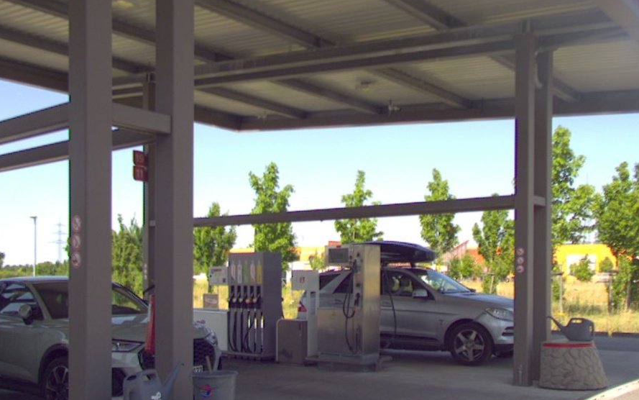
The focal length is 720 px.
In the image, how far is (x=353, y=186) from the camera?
33.4 meters

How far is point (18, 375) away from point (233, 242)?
101ft

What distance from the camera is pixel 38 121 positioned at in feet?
15.0

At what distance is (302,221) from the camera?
43.0ft

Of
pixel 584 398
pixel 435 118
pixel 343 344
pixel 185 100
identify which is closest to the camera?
pixel 185 100

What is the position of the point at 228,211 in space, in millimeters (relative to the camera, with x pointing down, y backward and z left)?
(596, -38492, 4948)

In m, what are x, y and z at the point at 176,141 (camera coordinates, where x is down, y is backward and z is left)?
(-0.38, -4.86, 0.97)

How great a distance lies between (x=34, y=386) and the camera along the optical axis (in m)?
7.22

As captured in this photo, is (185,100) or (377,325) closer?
(185,100)

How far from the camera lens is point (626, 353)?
14.1 metres

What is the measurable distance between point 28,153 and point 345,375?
6.71 m

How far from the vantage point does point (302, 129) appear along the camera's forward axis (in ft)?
64.7

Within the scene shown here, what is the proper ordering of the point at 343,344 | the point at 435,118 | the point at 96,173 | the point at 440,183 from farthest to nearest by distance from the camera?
the point at 440,183, the point at 435,118, the point at 343,344, the point at 96,173

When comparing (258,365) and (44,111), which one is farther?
(258,365)

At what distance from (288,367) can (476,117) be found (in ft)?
24.6

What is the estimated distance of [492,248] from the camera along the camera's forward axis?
3391 centimetres

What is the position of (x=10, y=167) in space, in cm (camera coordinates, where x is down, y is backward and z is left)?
(-29, -636, 279)

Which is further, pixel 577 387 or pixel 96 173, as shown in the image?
pixel 577 387

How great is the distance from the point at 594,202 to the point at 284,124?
10620 millimetres

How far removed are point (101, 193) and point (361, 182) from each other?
29.4 m

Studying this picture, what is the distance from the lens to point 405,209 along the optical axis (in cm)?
1101

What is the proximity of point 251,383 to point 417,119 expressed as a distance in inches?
360

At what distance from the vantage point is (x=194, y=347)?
489 cm
